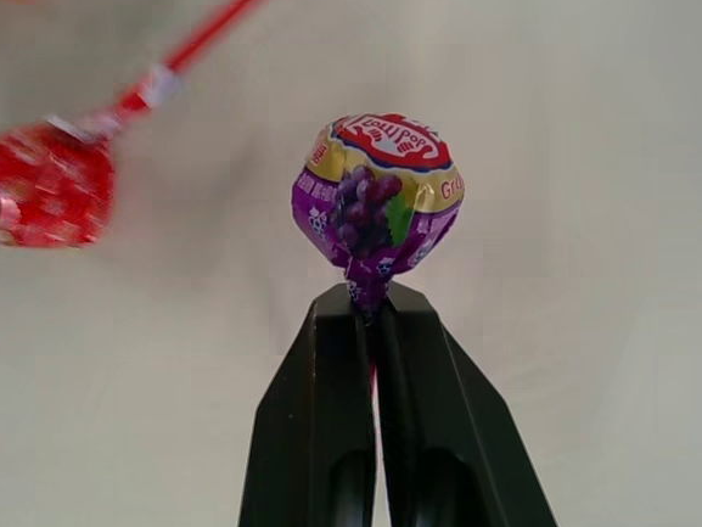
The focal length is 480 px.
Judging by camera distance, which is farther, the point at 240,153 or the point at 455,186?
the point at 240,153

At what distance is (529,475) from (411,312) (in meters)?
0.031

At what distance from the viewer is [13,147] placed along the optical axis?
12.9 centimetres

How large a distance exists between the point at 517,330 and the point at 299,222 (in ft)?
0.233

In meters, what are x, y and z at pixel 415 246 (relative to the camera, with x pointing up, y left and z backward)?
(0.003, -0.011, -0.085)

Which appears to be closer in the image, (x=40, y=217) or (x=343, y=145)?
(x=343, y=145)

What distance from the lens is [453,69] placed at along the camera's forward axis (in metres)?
0.140

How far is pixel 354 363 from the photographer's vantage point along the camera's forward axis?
71mm

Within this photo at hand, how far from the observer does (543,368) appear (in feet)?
0.423

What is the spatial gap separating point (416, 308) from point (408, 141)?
0.030 meters

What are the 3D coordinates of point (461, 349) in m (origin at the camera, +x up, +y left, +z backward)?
(-0.014, -0.018, -0.077)

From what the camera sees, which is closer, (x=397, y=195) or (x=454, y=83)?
(x=397, y=195)

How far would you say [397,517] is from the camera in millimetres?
69

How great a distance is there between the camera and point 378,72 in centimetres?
13.7

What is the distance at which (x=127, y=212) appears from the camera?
0.442 feet

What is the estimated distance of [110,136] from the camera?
13.5cm

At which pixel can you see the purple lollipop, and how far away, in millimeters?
(378, 203), 83 millimeters
